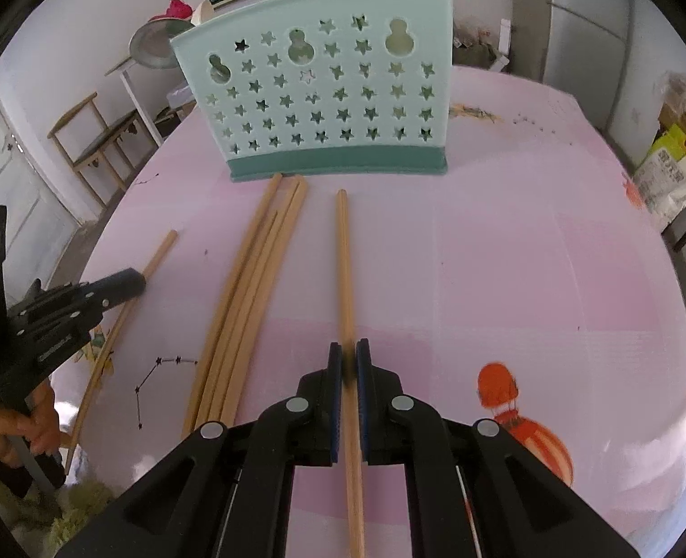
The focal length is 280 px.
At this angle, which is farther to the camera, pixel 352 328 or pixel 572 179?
pixel 572 179

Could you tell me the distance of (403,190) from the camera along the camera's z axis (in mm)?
188

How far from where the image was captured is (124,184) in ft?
3.563

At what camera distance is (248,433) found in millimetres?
73

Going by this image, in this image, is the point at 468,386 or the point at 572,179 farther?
the point at 572,179

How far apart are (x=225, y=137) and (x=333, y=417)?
0.212 meters

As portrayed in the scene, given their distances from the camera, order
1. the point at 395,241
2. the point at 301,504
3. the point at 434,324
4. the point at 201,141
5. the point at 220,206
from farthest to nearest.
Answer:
1. the point at 201,141
2. the point at 220,206
3. the point at 395,241
4. the point at 434,324
5. the point at 301,504

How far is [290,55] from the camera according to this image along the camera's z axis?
127 mm

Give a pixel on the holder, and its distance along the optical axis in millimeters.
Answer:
(322,98), 155 millimeters

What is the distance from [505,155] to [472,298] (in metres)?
0.155

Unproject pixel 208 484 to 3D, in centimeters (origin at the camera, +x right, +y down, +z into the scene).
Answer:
(-3.3, 4.9, 4.7)

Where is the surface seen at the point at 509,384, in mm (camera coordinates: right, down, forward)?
(82, 51, 111)

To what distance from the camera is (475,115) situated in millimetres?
241

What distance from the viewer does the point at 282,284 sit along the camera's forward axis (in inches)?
6.30

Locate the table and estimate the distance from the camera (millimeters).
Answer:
[530, 279], 138 millimeters

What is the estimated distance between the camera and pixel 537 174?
0.183 metres

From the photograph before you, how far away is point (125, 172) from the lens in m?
1.328

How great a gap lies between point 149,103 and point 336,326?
2.248 metres
